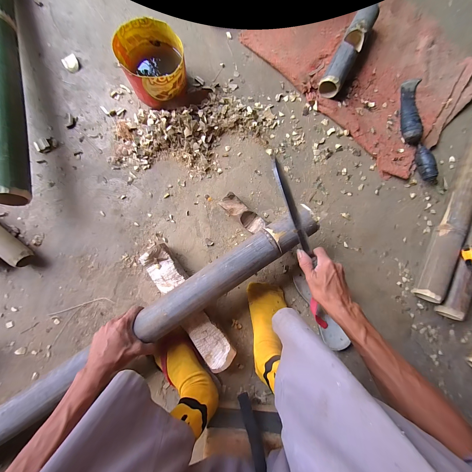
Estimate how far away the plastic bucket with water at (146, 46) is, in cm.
49.8
